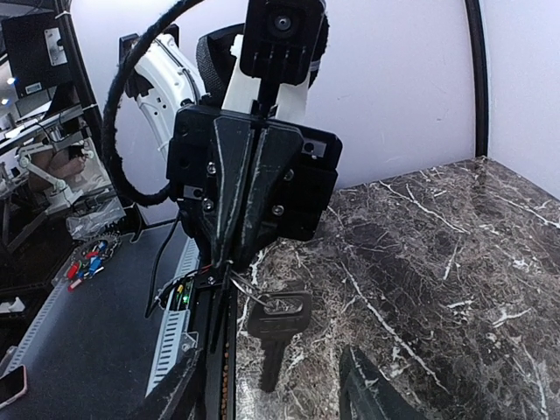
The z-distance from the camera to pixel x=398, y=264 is 45 cm.
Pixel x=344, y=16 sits 58 cm from the camera.
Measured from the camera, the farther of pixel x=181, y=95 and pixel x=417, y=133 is pixel x=417, y=133.
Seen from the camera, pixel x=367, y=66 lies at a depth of 64 cm.
